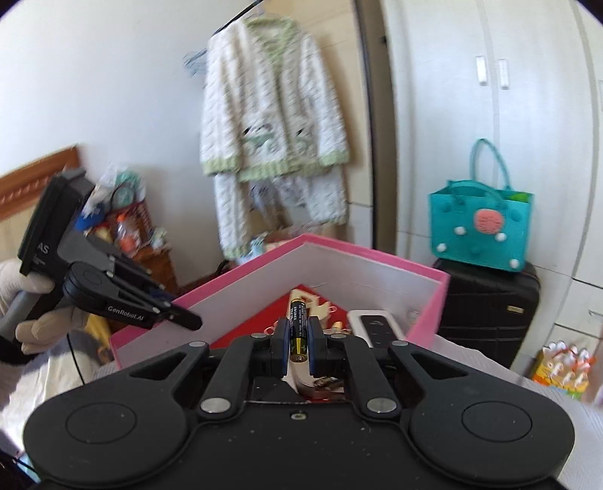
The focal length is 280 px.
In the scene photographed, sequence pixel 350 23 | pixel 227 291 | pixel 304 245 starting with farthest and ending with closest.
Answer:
pixel 350 23
pixel 304 245
pixel 227 291

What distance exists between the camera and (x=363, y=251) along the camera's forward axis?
335mm

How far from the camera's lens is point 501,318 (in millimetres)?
634

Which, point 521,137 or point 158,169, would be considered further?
point 158,169

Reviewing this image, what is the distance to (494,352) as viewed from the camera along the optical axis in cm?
67.6

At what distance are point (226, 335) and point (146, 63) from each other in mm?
1461

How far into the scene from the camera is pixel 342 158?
1048 mm

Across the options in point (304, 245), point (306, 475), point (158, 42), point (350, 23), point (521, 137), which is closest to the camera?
point (306, 475)

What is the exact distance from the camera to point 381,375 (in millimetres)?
69

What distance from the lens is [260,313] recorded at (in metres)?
0.36

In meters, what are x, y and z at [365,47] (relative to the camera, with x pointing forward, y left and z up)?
(0.611, -0.191, 0.607)

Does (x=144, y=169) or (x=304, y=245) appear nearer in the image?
(x=304, y=245)

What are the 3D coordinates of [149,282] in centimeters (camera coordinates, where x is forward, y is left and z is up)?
(26.1, 15.2, -2.1)

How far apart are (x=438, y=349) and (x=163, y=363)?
1.057 ft

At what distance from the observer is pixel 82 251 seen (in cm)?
20.0

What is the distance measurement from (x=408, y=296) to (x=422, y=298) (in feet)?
0.06

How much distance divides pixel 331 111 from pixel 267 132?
0.921ft

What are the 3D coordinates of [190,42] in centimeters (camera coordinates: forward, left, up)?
(108.8, 57.8, 117.6)

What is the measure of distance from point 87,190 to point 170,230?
54.49 inches

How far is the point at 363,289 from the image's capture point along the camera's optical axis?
1.161ft

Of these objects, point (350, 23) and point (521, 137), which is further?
point (350, 23)

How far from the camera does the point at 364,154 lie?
1.11m

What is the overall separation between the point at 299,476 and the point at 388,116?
125.7cm
